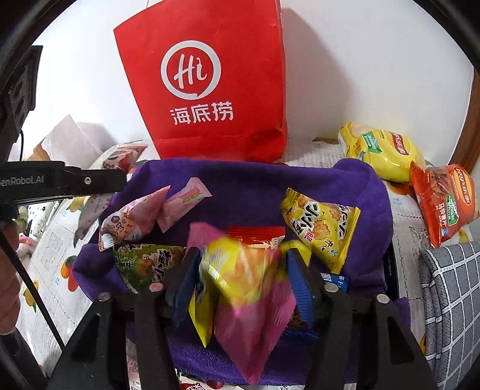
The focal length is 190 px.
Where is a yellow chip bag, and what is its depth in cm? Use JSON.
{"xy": [390, 152], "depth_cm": 20.8}
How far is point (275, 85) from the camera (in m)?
0.182
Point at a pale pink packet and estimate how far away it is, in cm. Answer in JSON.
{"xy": [184, 201], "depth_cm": 20.4}
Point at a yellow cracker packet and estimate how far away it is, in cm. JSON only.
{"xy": [325, 226], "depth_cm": 14.2}
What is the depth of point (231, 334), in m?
0.086
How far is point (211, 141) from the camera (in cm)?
26.2
